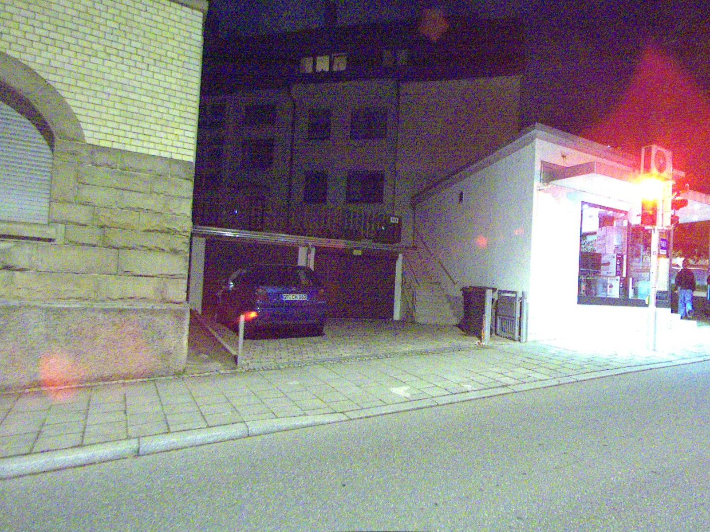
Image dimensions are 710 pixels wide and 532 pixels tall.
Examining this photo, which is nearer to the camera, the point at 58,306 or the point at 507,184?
the point at 58,306

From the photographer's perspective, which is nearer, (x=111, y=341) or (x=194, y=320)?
(x=111, y=341)

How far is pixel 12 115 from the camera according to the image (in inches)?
205

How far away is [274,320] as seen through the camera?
8.23 metres

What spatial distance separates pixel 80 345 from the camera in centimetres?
526

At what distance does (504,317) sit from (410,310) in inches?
133

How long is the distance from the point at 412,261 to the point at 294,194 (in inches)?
271

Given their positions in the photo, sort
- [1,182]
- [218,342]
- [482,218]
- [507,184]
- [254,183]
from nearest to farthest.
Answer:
[1,182], [218,342], [507,184], [482,218], [254,183]

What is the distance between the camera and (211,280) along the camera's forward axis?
12.3 m

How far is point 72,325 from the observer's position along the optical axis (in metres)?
5.23

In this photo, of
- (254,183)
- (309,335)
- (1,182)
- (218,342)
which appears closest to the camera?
(1,182)

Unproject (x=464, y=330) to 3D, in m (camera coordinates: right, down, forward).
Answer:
(2.47, 1.38, 9.61)

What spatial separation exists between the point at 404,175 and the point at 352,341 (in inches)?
423

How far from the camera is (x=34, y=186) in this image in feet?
17.4

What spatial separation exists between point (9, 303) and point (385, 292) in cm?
990

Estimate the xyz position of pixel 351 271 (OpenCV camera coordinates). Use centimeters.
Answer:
(-8, 18, 1335)

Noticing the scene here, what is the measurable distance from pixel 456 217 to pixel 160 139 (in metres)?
8.64

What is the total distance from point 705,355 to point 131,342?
9.37 m

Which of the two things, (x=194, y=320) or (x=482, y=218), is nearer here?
(x=194, y=320)

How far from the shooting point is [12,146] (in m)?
5.21

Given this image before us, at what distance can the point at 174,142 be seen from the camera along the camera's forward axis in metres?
5.78

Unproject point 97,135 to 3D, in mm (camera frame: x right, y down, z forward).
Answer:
(-3027, -1478, 5403)

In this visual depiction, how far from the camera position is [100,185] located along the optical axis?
538 centimetres
